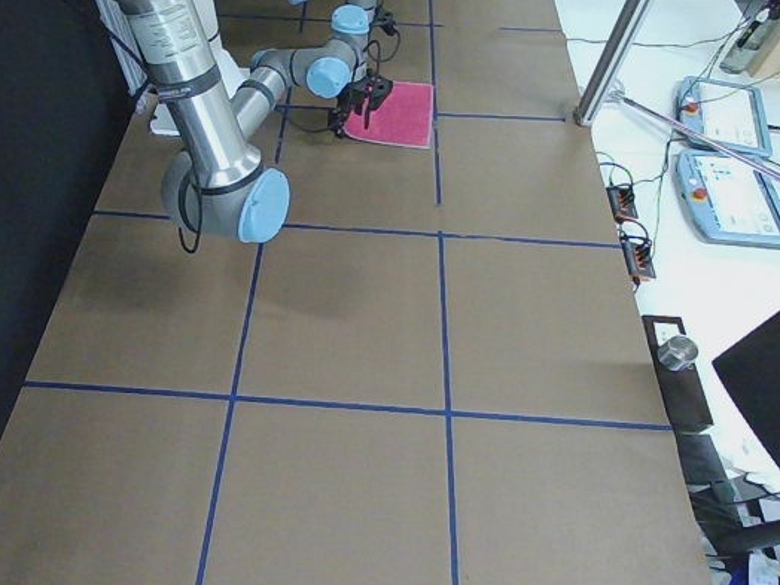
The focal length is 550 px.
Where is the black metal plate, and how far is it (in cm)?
(683, 393), 106.4 cm
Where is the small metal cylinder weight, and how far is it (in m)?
(681, 352), 1.087 m
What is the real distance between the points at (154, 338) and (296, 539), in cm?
46.4
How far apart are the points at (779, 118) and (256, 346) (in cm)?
165.4
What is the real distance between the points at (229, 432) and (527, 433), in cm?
53.5
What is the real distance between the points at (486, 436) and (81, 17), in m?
1.299
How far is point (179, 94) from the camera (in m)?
0.720
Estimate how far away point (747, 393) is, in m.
0.938
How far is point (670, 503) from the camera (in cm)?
91.4
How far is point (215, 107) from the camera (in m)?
0.749
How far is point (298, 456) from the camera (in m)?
0.959
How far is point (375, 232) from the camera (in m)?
1.231
